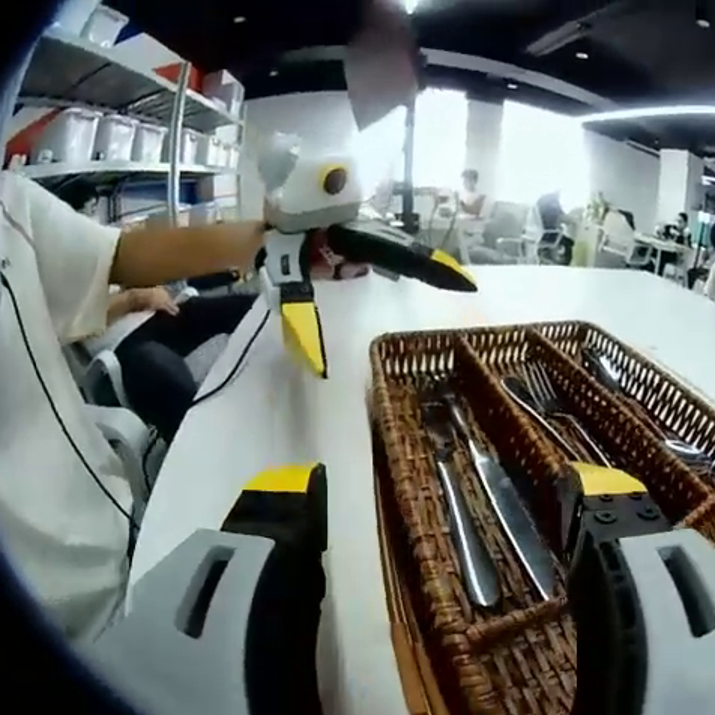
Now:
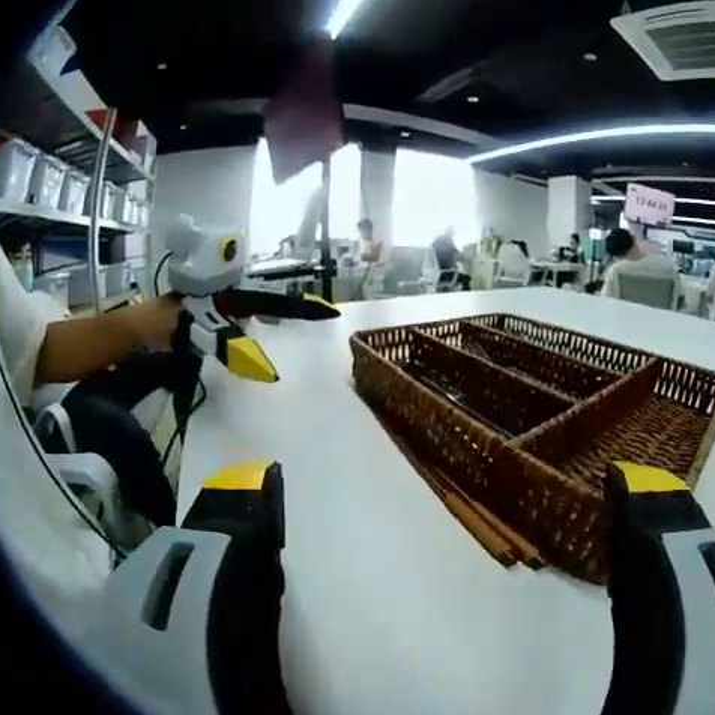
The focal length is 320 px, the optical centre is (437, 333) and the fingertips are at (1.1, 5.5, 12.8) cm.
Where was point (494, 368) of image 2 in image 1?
[537, 419]
